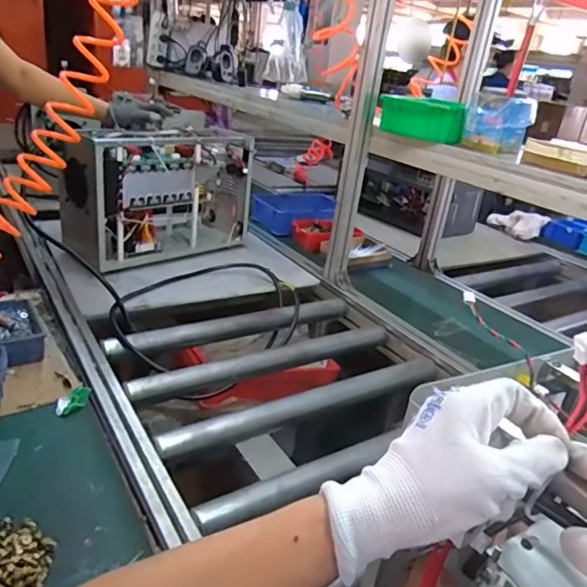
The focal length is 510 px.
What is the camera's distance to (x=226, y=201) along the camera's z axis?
5.144 ft

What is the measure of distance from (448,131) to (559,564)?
0.880m

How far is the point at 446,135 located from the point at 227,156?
2.136 feet

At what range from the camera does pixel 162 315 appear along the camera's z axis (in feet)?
3.822

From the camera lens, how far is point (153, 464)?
0.679m

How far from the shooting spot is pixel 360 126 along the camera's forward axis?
1195 mm

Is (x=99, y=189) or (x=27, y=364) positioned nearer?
(x=27, y=364)

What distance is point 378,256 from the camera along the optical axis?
58.26 inches

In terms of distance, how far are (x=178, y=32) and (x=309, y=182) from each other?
91.4 centimetres

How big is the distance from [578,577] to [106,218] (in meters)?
1.128

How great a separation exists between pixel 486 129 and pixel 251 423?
71.5cm

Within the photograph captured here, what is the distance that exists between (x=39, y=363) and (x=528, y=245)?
176.2 centimetres

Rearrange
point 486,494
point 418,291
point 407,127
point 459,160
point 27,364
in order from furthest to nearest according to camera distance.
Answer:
point 418,291, point 407,127, point 459,160, point 27,364, point 486,494

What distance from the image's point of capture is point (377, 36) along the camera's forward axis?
3.653 ft

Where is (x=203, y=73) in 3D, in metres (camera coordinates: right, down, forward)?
(-0.396, -0.963, 2.236)

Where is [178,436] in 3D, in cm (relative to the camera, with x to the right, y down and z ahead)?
(-17.2, 21.5, 76.7)

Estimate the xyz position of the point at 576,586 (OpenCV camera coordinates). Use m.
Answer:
(0.176, 0.182, 0.318)

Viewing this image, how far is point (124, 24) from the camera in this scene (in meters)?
2.142

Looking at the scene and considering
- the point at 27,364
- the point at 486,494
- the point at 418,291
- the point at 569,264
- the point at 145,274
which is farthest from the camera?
the point at 569,264

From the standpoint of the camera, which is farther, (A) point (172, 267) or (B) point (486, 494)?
(A) point (172, 267)

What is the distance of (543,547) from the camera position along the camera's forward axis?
0.341 m

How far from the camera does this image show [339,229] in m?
1.289

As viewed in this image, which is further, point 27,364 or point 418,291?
point 418,291
